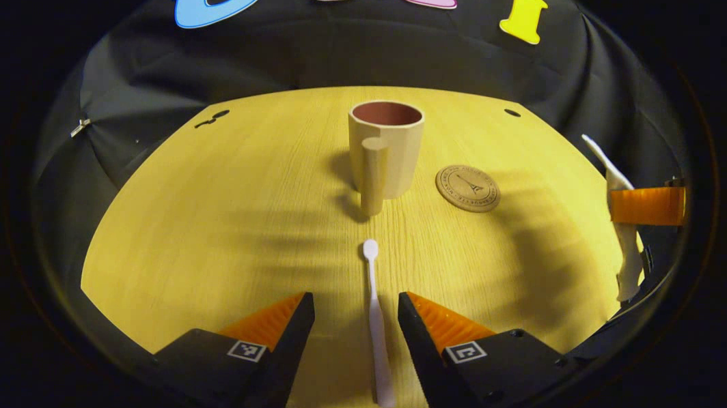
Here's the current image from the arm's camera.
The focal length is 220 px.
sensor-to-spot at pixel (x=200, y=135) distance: 0.374 metres
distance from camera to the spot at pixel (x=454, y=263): 0.190 metres
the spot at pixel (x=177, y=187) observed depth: 0.259 metres
